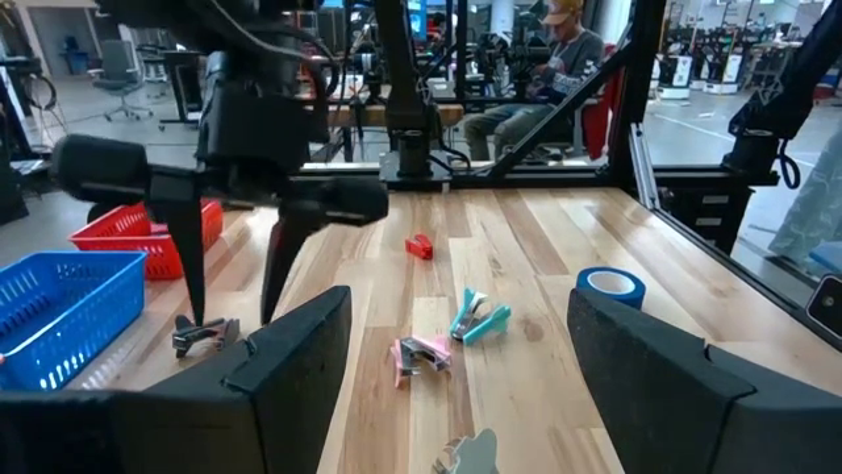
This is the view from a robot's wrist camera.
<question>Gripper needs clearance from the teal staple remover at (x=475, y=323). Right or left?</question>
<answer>left</answer>
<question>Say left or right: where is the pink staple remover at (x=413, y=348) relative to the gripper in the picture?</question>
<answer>left</answer>
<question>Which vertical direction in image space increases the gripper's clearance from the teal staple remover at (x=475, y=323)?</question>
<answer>up</answer>
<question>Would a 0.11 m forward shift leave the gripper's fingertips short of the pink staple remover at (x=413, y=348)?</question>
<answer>yes</answer>
